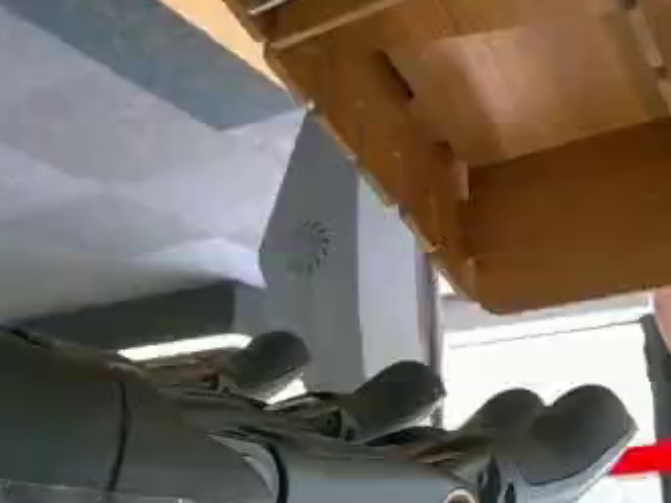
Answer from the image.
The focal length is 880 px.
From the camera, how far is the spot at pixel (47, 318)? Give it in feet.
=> Approximately 11.9 ft.
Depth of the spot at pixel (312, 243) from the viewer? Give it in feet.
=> The depth is 4.7 ft.
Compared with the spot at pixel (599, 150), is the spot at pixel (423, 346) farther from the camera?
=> Yes
